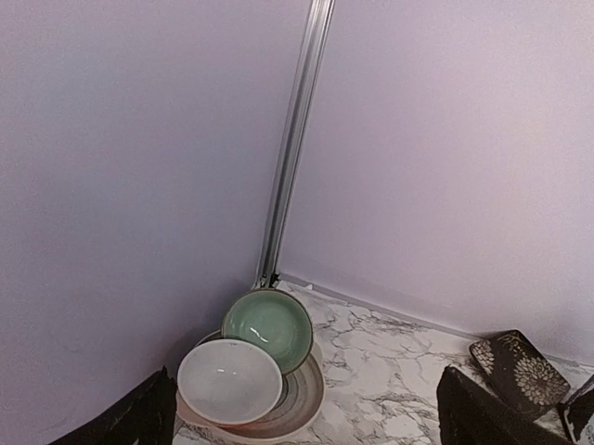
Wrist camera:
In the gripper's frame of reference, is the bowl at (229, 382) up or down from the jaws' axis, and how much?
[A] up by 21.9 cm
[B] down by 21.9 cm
B
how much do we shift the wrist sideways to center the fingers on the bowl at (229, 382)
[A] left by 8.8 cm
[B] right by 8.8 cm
A
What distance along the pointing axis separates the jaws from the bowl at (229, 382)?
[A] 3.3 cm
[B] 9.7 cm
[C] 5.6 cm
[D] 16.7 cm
D
